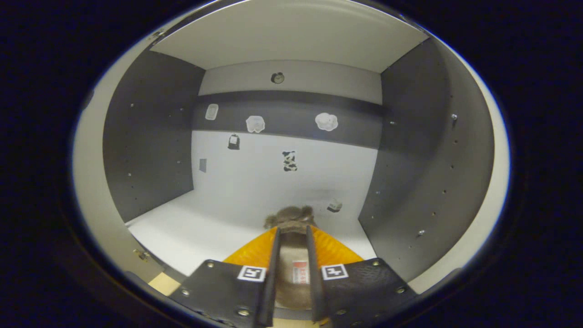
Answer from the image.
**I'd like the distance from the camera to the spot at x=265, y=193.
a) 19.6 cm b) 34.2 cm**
b

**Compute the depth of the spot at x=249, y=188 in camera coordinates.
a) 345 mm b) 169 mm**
a

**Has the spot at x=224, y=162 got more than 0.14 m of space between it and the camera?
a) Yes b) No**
a

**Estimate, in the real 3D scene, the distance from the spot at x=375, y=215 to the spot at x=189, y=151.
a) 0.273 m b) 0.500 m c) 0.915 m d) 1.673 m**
b

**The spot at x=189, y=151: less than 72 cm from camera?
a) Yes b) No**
a

